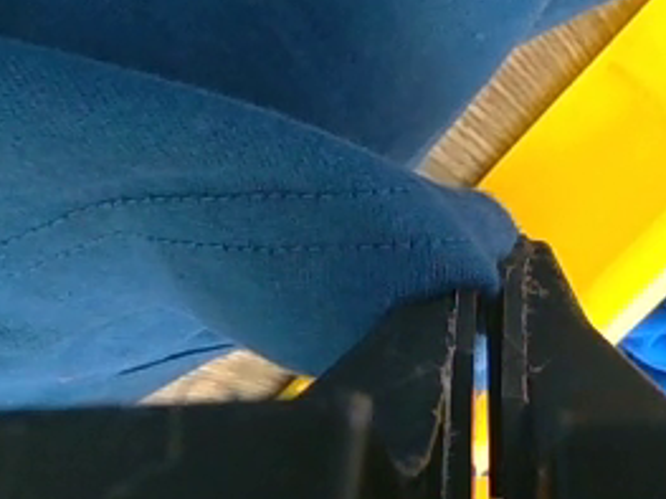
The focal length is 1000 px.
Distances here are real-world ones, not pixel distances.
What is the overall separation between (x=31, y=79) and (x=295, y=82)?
0.203 feet

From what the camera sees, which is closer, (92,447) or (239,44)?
(92,447)

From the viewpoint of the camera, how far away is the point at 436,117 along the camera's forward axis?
0.211 m

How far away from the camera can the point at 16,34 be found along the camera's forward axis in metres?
0.166

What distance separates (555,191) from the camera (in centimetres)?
25.1

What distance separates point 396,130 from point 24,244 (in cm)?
8.0

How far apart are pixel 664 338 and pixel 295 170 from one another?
0.212m

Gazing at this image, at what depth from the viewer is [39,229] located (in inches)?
6.06

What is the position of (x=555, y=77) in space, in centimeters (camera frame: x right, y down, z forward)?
(5.8, -4.5, 25.2)

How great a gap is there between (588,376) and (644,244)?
147 mm

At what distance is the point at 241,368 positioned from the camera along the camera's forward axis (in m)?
0.278

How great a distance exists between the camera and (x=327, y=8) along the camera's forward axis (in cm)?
18.2

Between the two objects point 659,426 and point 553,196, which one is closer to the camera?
point 659,426

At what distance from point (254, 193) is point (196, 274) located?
0.054ft

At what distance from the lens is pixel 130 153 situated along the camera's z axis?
0.141 m

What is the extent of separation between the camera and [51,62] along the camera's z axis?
0.142m

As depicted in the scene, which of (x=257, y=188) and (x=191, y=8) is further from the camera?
(x=191, y=8)

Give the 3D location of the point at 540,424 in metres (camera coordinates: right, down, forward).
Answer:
(0.016, 0.013, 0.075)

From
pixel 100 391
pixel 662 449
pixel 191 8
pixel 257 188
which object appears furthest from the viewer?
pixel 100 391

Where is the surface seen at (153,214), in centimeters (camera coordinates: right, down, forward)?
(-2.5, -0.5, 14.6)

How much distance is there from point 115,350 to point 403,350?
0.425 ft

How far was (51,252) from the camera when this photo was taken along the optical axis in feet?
0.522

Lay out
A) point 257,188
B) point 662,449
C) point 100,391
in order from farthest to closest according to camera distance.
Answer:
point 100,391 → point 257,188 → point 662,449
